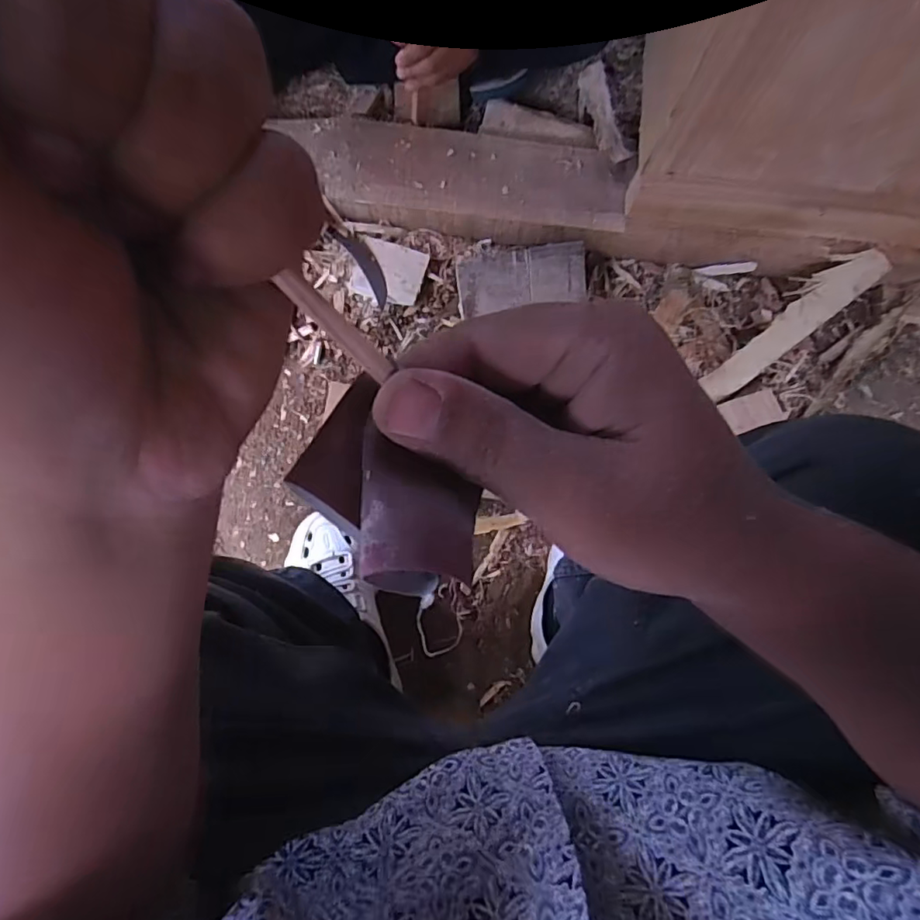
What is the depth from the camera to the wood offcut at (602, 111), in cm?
76.7
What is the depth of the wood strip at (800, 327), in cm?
72.1
